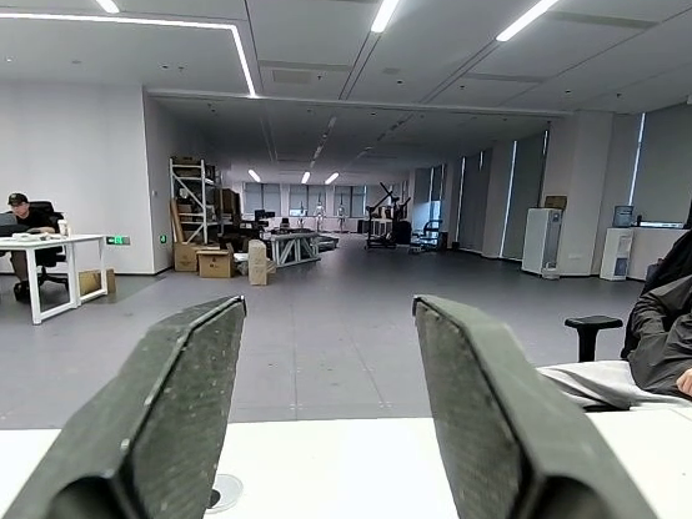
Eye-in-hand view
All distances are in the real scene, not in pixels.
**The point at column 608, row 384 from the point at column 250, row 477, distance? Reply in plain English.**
My estimate is 119.8cm.

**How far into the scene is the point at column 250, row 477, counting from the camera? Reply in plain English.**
It's about 41.2cm away.

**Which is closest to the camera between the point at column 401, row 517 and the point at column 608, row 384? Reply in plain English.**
The point at column 401, row 517, it seems.

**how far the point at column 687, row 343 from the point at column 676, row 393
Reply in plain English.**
They're about 17.3cm apart.

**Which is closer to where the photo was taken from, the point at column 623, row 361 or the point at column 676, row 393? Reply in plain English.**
The point at column 676, row 393.

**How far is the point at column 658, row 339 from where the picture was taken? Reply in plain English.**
The depth is 123.8cm.

